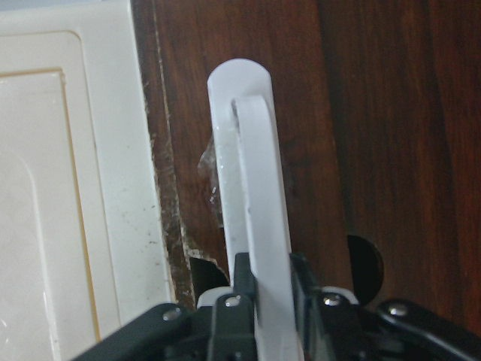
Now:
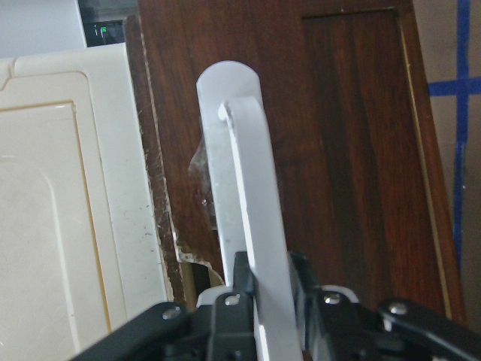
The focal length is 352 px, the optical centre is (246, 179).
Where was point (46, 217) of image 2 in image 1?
[25, 216]
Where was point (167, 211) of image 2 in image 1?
[177, 212]
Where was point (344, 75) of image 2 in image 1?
[413, 44]
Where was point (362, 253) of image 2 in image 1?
[427, 276]
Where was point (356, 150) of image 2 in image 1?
[425, 143]
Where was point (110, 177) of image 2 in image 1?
[107, 167]
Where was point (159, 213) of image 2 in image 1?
[167, 218]
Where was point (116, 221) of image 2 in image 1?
[112, 224]
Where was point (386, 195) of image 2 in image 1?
[461, 203]
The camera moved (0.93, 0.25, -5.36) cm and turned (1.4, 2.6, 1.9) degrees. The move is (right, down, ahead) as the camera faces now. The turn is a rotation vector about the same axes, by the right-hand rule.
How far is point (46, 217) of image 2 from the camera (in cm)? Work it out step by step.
In image 1: (25, 216)
Lens distortion: small
Corrected for the turn = (25, 216) rotated by (-1.4, -2.6, -1.9) degrees = (3, 234)
Parallax in x = 3 − 46 = -43 px
Pixels from centre = 3 − 246 = -243 px
Depth = (focal length × move right − pixels from centre × move ahead) ÷ parallax = (352 × 0.93 − (-243) × (-5.36)) ÷ (-43) = (327.36 − 1302.48) ÷ (-43) = -975.12 ÷ (-43) = 22.7 cm
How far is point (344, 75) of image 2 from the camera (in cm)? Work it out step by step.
In image 1: (413, 44)
Lens distortion: small
Corrected for the turn = (413, 44) rotated by (-1.4, -2.6, -1.9) degrees = (388, 51)
Parallax in x = 388 − 344 = 44 px
Pixels from centre = 388 − 246 = 142 px
Depth = (focal length × move right − pixels from centre × move ahead) ÷ parallax = (352 × 0.93 − 142 × (-5.36)) ÷ 44 = (327.36 − (-761.12)) ÷ 44 = 1088.48 ÷ 44 = 24.7 cm
